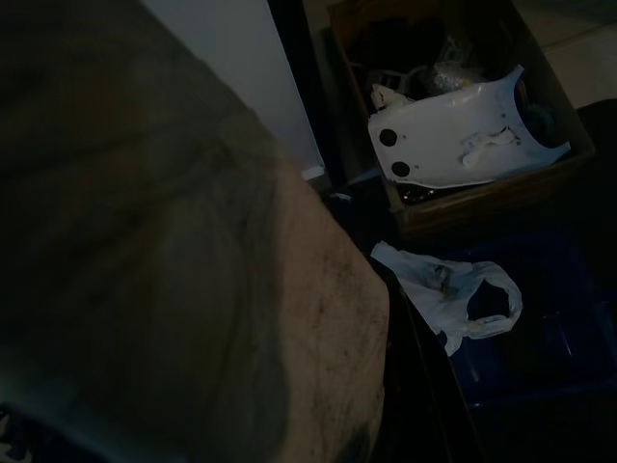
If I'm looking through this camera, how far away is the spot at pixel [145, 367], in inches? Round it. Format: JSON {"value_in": 2}
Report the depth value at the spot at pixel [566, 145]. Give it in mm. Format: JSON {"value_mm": 579}
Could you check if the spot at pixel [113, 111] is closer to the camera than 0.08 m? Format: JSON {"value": true}
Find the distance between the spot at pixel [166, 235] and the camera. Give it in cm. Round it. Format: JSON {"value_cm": 6}
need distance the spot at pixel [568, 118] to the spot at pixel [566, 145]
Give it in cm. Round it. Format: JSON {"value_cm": 5}
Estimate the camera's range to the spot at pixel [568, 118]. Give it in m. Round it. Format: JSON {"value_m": 0.59}
